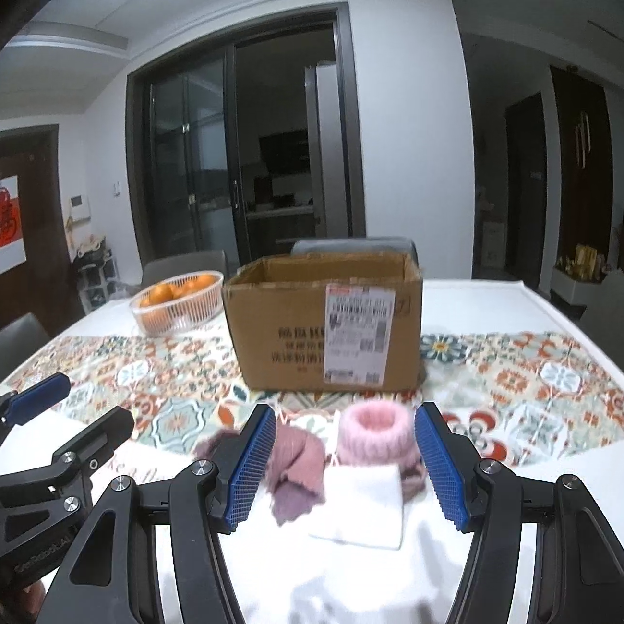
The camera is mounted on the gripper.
With the brown cardboard box near (x=277, y=315) in the right hand and the white cloth near (x=362, y=512) in the left, each pinched across its width, which hand has the larger gap between its fingers, left arm or right arm?
=> Right arm
If a lidar swept both from the same distance, which of the white cloth near (x=362, y=512) or the brown cardboard box near (x=277, y=315) would it hit with more beams?
=> The brown cardboard box
